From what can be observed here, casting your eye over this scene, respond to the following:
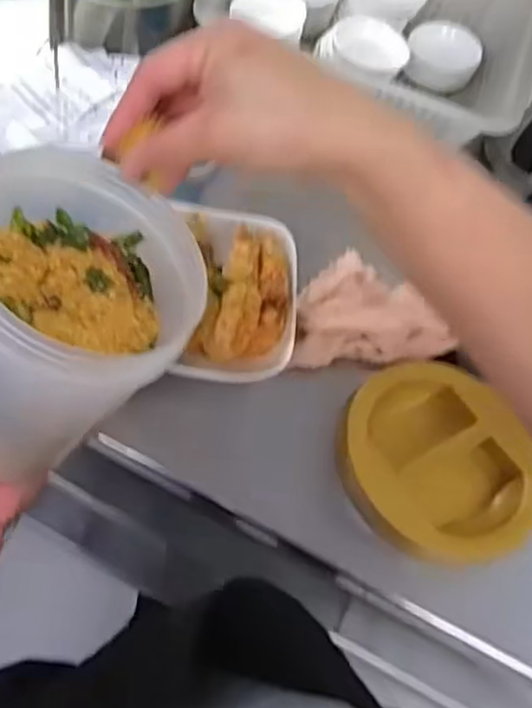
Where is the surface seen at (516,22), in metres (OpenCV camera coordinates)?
(0.243, -0.336, 0.706)

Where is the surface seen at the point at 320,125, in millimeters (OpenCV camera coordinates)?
(21, -95, 281)

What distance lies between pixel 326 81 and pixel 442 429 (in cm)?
35.5

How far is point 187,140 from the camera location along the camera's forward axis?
29.2 cm

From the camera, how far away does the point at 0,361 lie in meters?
0.315

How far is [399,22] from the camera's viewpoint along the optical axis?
0.734m

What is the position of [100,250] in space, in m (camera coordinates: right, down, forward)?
(-0.103, -0.066, 0.416)

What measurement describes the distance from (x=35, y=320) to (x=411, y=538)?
318mm

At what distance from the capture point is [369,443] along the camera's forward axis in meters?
0.561

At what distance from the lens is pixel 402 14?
0.725 meters

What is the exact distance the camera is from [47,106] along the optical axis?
0.571 meters

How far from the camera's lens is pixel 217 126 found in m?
0.283

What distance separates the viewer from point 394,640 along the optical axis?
86.2 centimetres

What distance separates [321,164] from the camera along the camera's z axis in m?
0.287
